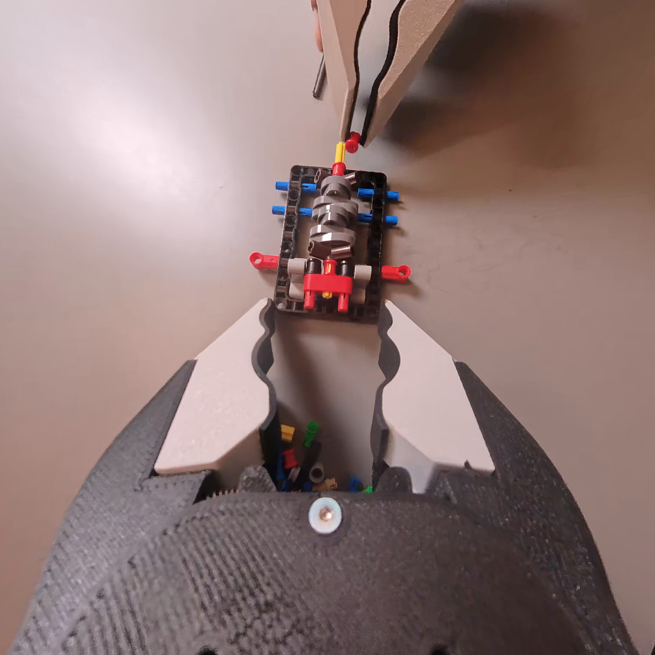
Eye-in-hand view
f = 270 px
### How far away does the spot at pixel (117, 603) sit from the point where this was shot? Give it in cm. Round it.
The depth is 4 cm.

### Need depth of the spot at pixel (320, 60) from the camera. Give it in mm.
182 mm.

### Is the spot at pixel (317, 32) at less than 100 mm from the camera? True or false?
false

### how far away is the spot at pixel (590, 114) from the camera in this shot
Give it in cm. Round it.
I'd estimate 18 cm.

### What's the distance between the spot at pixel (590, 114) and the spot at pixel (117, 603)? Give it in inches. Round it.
The distance is about 12 in.

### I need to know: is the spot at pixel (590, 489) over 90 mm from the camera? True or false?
true

